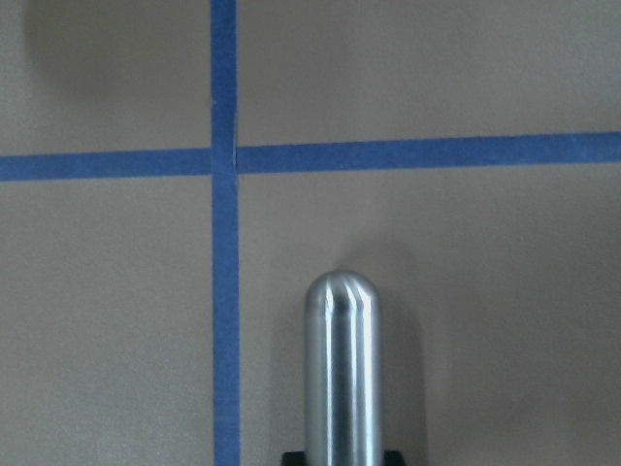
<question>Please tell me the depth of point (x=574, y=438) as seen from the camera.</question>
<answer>Point (x=574, y=438) sits about 14.6 centimetres away.</answer>
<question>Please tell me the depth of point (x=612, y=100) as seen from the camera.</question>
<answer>Point (x=612, y=100) sits about 14.5 centimetres away.</answer>
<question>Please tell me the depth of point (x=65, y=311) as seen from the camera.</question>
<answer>Point (x=65, y=311) sits about 17.2 centimetres away.</answer>
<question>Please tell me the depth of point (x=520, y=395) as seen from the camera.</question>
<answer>Point (x=520, y=395) sits about 14.8 centimetres away.</answer>
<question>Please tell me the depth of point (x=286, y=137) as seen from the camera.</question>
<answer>Point (x=286, y=137) sits about 16.0 centimetres away.</answer>
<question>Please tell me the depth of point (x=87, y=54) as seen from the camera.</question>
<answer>Point (x=87, y=54) sits about 17.1 centimetres away.</answer>
